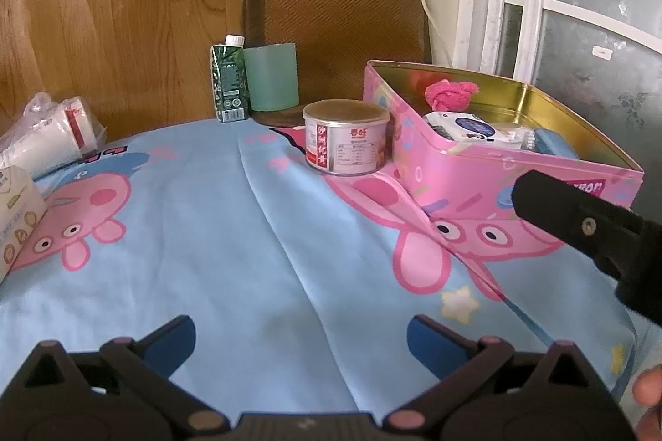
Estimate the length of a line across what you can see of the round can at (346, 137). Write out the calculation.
Real size ≈ 7.4 cm
Edges: (305, 137), (386, 137)
Apparent size = 386 - 305 = 81 px
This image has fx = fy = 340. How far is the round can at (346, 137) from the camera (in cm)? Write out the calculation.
Depth = focal length * real size / apparent size = 340 * 7.4 / 81 = 31.1 cm
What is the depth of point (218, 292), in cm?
20.0
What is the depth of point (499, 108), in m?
0.48
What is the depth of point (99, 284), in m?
0.20
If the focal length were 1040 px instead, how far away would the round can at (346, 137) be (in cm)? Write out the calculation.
Depth = focal length * real size / apparent size = 1040 * 7.4 / 81 = 95.0 cm
